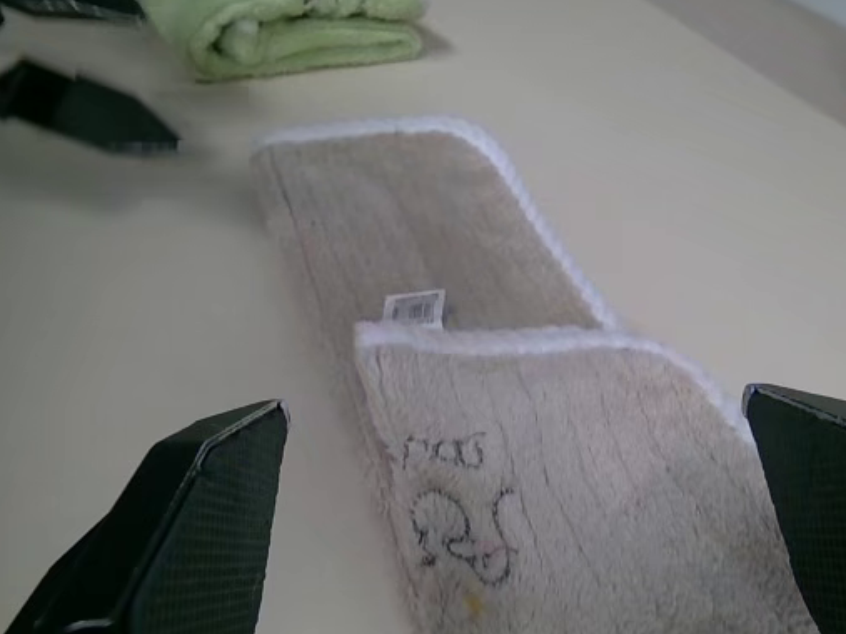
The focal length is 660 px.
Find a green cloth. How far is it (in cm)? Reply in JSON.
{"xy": [237, 29], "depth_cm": 35.7}
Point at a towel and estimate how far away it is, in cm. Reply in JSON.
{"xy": [616, 629], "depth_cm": 17.7}
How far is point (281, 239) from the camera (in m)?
0.279
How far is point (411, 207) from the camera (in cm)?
30.6
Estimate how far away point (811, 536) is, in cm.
8.3
